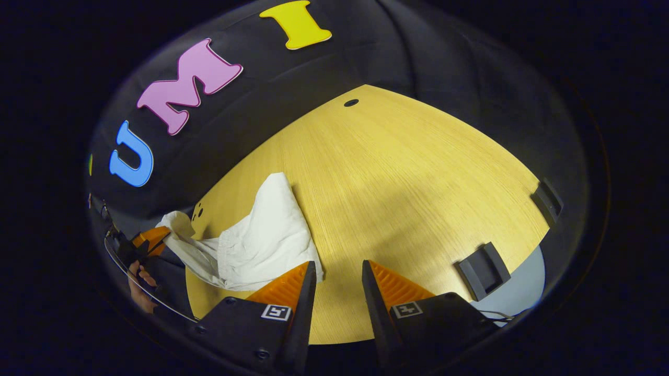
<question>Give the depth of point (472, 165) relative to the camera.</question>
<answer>Roughly 22.5 centimeters</answer>
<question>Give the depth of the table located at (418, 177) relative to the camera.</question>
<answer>Roughly 27.1 centimeters</answer>
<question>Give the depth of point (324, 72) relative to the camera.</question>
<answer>Roughly 51.0 centimeters</answer>
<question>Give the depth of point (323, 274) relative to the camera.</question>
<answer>Roughly 24.6 centimeters</answer>
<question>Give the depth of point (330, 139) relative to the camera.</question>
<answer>Roughly 47.5 centimeters</answer>
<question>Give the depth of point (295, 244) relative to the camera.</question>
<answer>Roughly 26.4 centimeters</answer>
